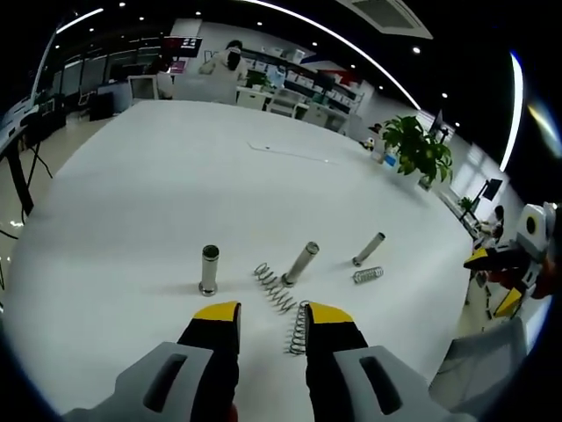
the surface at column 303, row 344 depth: 0.137 m
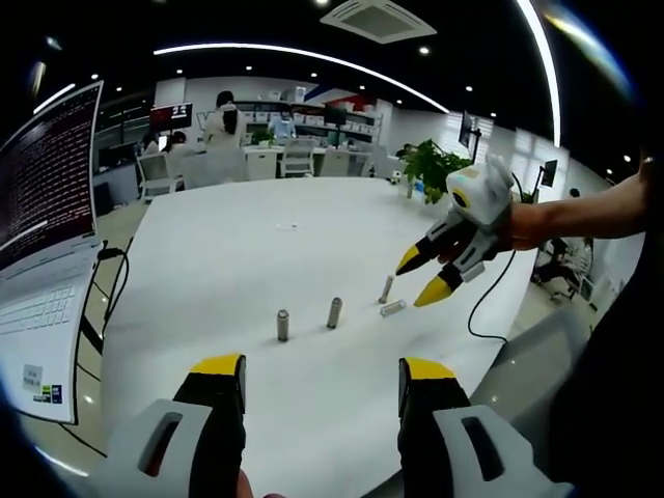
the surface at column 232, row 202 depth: 0.756 m
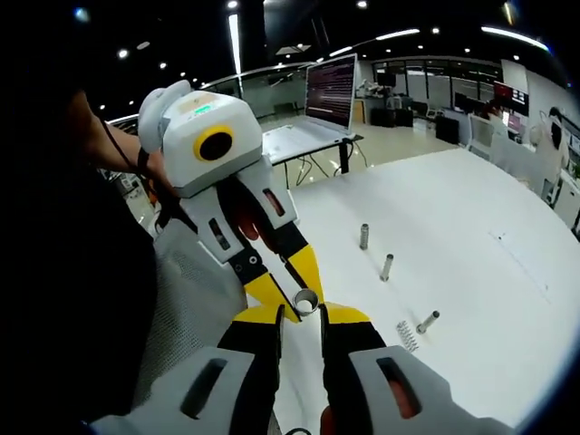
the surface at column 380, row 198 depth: 0.486 m
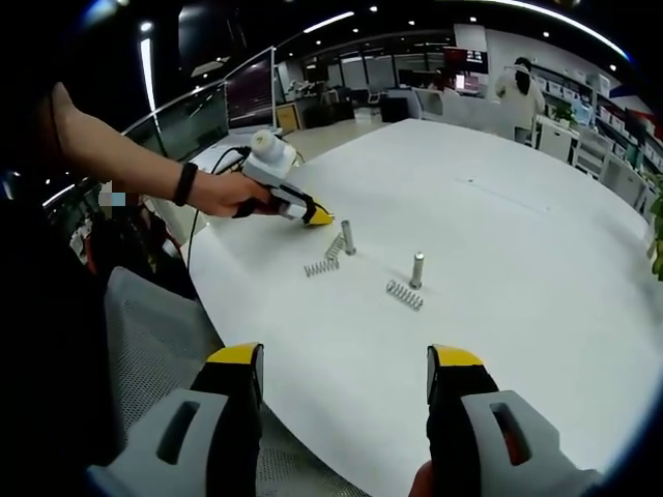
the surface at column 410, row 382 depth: 0.193 m
